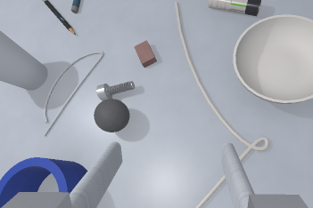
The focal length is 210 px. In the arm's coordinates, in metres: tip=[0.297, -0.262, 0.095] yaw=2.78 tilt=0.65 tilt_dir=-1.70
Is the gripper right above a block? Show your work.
Block: pixel (145, 53)
Where the gripper would land, going straight down: (198, 166)
Offset right in the image: about -0.073 m
Offset up in the image: about 0.157 m
Image right, in the arm's axes = (cos(yaw), sin(yaw)) = (cos(2.78), sin(2.78)) = (-0.935, 0.354)
Image up, in the arm's axes = (-sin(yaw), cos(yaw)) = (-0.354, -0.935)
Move = offset right * image right + offset up * image up = -0.073 * (-0.935, 0.354) + 0.157 * (-0.354, -0.935) = (0.013, -0.173) m
New position = tip + move = (0.297, -0.262) + (0.013, -0.173) = (0.310, -0.435) m
Distance to move = sqrt(0.013^2 + (-0.173)^2) = 0.173 m
Lined up (within 0.02 m)? 0.173 >= 0.02, so no
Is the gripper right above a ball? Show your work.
Ball: pixel (112, 115)
Where the gripper would land, going straight down: (198, 166)
Offset right in the image: about -0.098 m
Offset up in the image: about 0.057 m
Image right, in the arm's axes = (cos(yaw), sin(yaw)) = (cos(2.78), sin(2.78)) = (-0.935, 0.354)
Image up, in the arm's axes = (-sin(yaw), cos(yaw)) = (-0.354, -0.935)
Move = offset right * image right + offset up * image up = -0.098 * (-0.935, 0.354) + 0.057 * (-0.354, -0.935) = (0.071, -0.088) m
New position = tip + move = (0.297, -0.262) + (0.071, -0.088) = (0.368, -0.350) m
Distance to move = sqrt(0.071^2 + (-0.088)^2) = 0.113 m
Lined up (within 0.02 m)? 0.113 >= 0.02, so no
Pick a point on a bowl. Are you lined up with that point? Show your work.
Bowl: pixel (286, 59)
Where the gripper would land, going straight down: (198, 166)
Offset right in the image: about 0.113 m
Offset up in the image: about 0.133 m
Image right, in the arm's axes = (cos(yaw), sin(yaw)) = (cos(2.78), sin(2.78)) = (-0.935, 0.354)
Image up, in the arm's axes = (-sin(yaw), cos(yaw)) = (-0.354, -0.935)
Move = offset right * image right + offset up * image up = 0.113 * (-0.935, 0.354) + 0.133 * (-0.354, -0.935) = (-0.153, -0.084) m
New position = tip + move = (0.297, -0.262) + (-0.153, -0.084) = (0.144, -0.346) m
Distance to move = sqrt((-0.153)^2 + (-0.084)^2) = 0.175 m
Lined up (within 0.02 m)? 0.175 >= 0.02, so no
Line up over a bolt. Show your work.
Bolt: pixel (110, 90)
Where the gripper would land, going straight down: (198, 166)
Offset right in the image: about -0.119 m
Offset up in the image: about 0.100 m
Image right, in the arm's axes = (cos(yaw), sin(yaw)) = (cos(2.78), sin(2.78)) = (-0.935, 0.354)
Image up, in the arm's axes = (-sin(yaw), cos(yaw)) = (-0.354, -0.935)
Move = offset right * image right + offset up * image up = -0.119 * (-0.935, 0.354) + 0.100 * (-0.354, -0.935) = (0.076, -0.136) m
New position = tip + move = (0.297, -0.262) + (0.076, -0.136) = (0.373, -0.398) m
Distance to move = sqrt(0.076^2 + (-0.136)^2) = 0.156 m
Lined up to begin with (within 0.02 m)? 0.156 >= 0.02, so no
